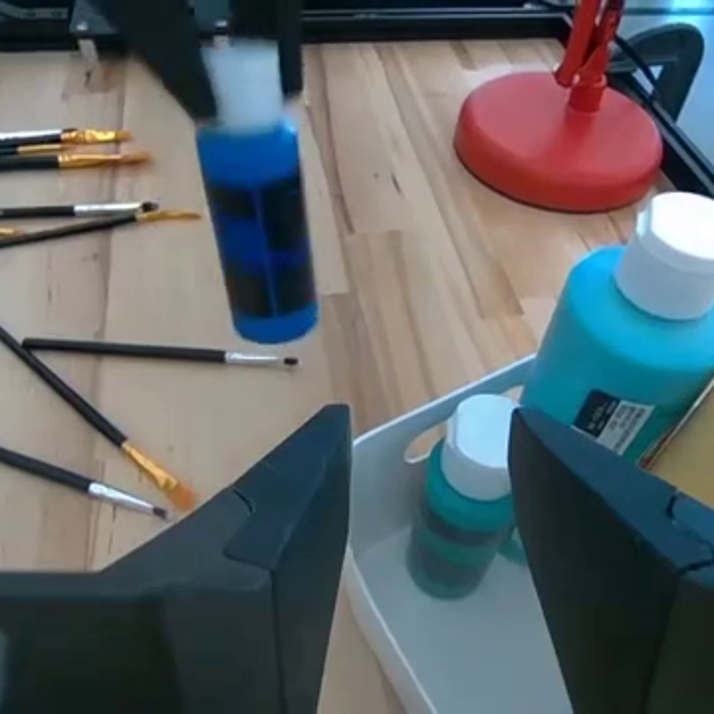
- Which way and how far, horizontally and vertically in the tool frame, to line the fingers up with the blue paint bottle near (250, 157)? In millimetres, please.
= left: 51 and up: 44
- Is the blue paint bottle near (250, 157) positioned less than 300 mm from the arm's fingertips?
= yes
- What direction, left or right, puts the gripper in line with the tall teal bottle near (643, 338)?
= right
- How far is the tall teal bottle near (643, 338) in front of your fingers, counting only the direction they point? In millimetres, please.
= 68
